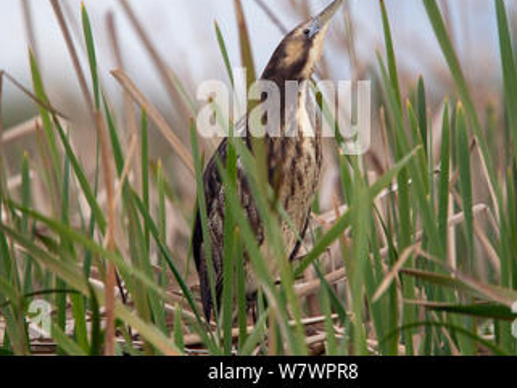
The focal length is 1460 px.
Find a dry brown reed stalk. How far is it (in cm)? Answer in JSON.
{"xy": [155, 119], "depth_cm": 229.3}
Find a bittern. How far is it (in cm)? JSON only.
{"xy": [279, 160], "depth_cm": 268.4}
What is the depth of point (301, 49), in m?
2.84
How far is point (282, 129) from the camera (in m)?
2.78
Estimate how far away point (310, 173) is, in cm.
280.3
